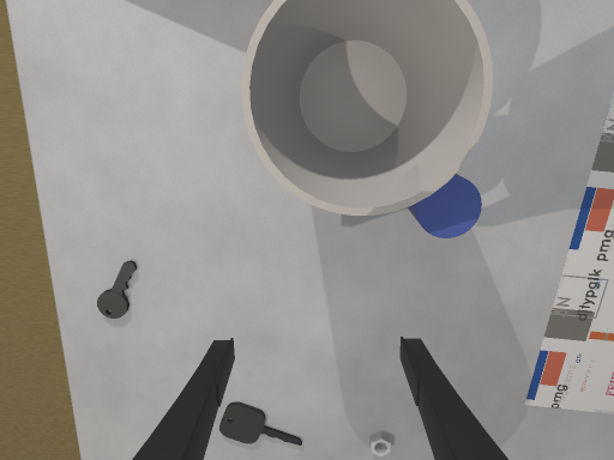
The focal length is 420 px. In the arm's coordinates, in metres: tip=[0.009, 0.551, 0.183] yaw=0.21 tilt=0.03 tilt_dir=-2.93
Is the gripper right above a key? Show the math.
Key: pixel (116, 294)
Spot straight below the gripper: (320, 257)
Offset right in the image: about -0.124 m
Offset up in the image: about -0.024 m
Image right, in the arm's axes = (cos(yaw), sin(yaw)) = (cos(0.21), sin(0.21)) = (0.978, 0.208)
Image up, in the arm's axes = (-sin(yaw), cos(yaw)) = (-0.208, 0.978)
Move = offset right * image right + offset up * image up = -0.124 * (0.978, 0.208) + (-0.024) * (-0.208, 0.978) = (-0.116, -0.049) m
New position = tip + move = (0.009, 0.551) + (-0.116, -0.049) = (-0.107, 0.502) m
Distance to move = sqrt((-0.116)^2 + (-0.049)^2) = 0.126 m
Lined up (within 0.02 m)? 0.126 >= 0.02, so no
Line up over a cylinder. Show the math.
Cylinder: pixel (449, 209)
Spot straight below the gripper: (320, 257)
Offset right in the image: about 0.060 m
Offset up in the image: about 0.039 m
Image right, in the arm's axes = (cos(yaw), sin(yaw)) = (cos(0.21), sin(0.21)) = (0.978, 0.208)
Image up, in the arm's axes = (-sin(yaw), cos(yaw)) = (-0.208, 0.978)
Move = offset right * image right + offset up * image up = 0.060 * (0.978, 0.208) + 0.039 * (-0.208, 0.978) = (0.051, 0.051) m
New position = tip + move = (0.009, 0.551) + (0.051, 0.051) = (0.060, 0.602) m
Distance to move = sqrt(0.051^2 + 0.051^2) = 0.072 m
Lined up to begin with (within 0.02 m)? 0.072 >= 0.02, so no
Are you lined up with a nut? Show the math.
Nut: pixel (380, 448)
Spot straight below the gripper: (320, 257)
Offset right in the image: about 0.040 m
Offset up in the image: about -0.135 m
Image right, in the arm's axes = (cos(yaw), sin(yaw)) = (cos(0.21), sin(0.21)) = (0.978, 0.208)
Image up, in the arm's axes = (-sin(yaw), cos(yaw)) = (-0.208, 0.978)
Move = offset right * image right + offset up * image up = 0.040 * (0.978, 0.208) + (-0.135) * (-0.208, 0.978) = (0.067, -0.124) m
New position = tip + move = (0.009, 0.551) + (0.067, -0.124) = (0.076, 0.427) m
Distance to move = sqrt(0.067^2 + (-0.124)^2) = 0.141 m
Lined up (within 0.02 m)? 0.141 >= 0.02, so no
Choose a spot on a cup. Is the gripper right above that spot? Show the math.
Cup: pixel (366, 98)
Spot straight below the gripper: (320, 257)
Offset right in the image: about 0.025 m
Offset up in the image: about 0.089 m
Image right, in the arm's axes = (cos(yaw), sin(yaw)) = (cos(0.21), sin(0.21)) = (0.978, 0.208)
Image up, in the arm's axes = (-sin(yaw), cos(yaw)) = (-0.208, 0.978)
Move = offset right * image right + offset up * image up = 0.025 * (0.978, 0.208) + 0.089 * (-0.208, 0.978) = (0.006, 0.092) m
New position = tip + move = (0.009, 0.551) + (0.006, 0.092) = (0.015, 0.643) m
Distance to move = sqrt(0.006^2 + 0.092^2) = 0.092 m
Lined up (within 0.02 m)? 0.092 >= 0.02, so no
